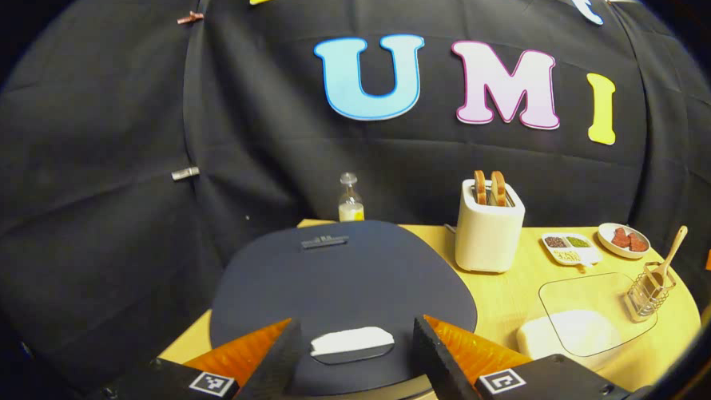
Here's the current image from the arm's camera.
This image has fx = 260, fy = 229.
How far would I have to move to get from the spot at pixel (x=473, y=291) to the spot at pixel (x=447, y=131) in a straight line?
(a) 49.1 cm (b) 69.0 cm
(a)

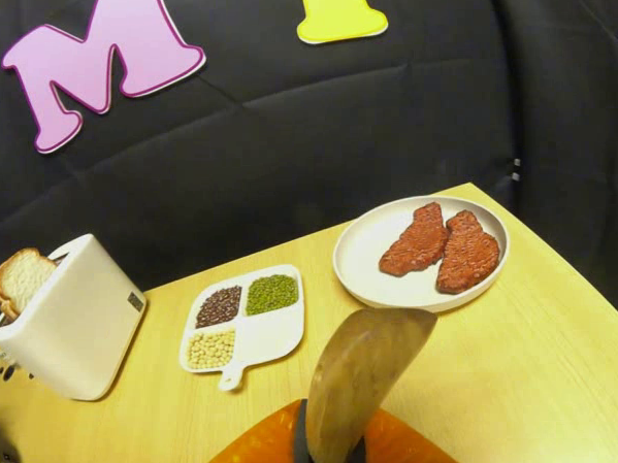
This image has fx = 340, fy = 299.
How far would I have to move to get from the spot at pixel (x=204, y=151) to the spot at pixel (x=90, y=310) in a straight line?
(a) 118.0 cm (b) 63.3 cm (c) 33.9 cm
(c)

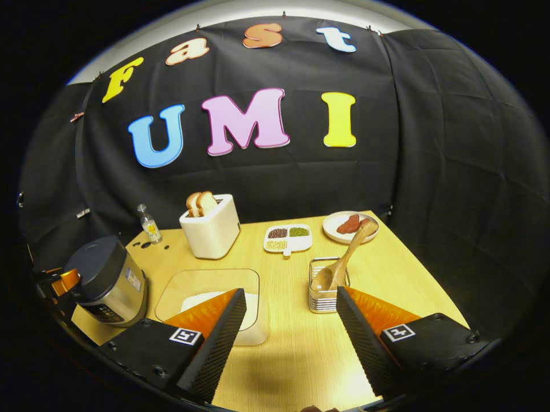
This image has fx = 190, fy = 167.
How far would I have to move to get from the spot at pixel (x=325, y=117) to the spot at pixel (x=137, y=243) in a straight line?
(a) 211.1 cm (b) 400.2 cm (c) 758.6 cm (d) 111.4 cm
(d)

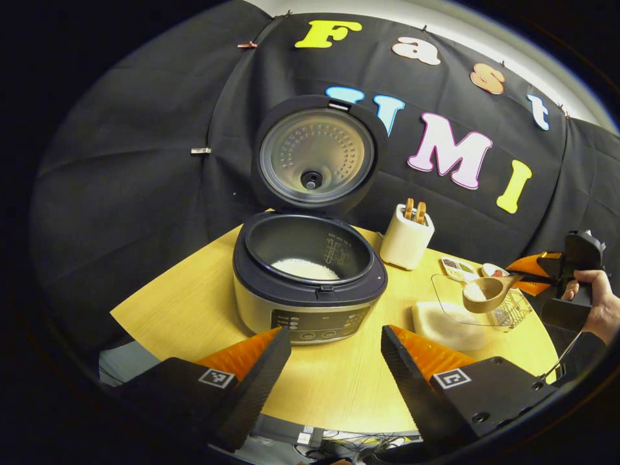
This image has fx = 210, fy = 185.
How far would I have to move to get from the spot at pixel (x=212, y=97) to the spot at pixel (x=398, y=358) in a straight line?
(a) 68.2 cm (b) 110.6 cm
(b)

